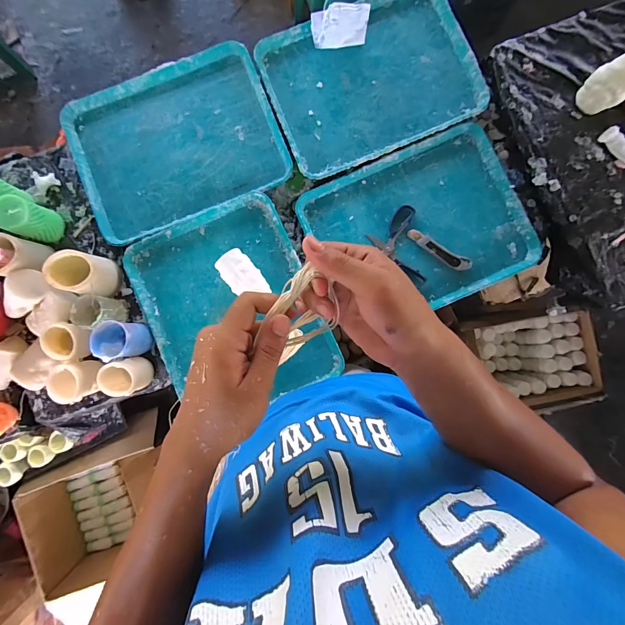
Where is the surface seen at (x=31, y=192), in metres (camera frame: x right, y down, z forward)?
(-0.624, -0.266, 0.702)

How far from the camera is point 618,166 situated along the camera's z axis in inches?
25.79

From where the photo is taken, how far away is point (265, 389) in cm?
25.4

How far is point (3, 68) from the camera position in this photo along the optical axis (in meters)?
1.401

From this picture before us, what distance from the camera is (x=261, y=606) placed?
23.5cm

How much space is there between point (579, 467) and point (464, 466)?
10.5cm

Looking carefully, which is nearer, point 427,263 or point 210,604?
point 210,604

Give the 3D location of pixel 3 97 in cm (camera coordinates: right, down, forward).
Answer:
(-140.5, -97.7, 141.9)

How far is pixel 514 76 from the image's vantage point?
2.165 ft

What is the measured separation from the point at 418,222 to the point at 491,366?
836 millimetres

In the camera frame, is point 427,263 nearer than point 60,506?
Yes

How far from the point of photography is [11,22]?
57.35 inches

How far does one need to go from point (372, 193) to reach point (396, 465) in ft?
1.850

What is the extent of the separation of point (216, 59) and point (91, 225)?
0.466m

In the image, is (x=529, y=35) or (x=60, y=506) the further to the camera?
(x=60, y=506)

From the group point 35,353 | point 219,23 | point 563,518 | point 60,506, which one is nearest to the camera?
point 563,518

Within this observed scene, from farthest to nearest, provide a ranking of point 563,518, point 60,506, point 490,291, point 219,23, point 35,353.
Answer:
1. point 219,23
2. point 60,506
3. point 490,291
4. point 35,353
5. point 563,518

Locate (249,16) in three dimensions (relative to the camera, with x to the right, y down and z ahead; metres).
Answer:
(-0.288, -1.339, 1.416)

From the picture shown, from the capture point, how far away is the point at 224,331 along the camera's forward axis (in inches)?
9.75

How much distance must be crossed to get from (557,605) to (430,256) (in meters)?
0.597

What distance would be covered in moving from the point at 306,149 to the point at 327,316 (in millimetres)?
582

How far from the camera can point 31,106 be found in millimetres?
1428

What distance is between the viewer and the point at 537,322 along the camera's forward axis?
1.165 m
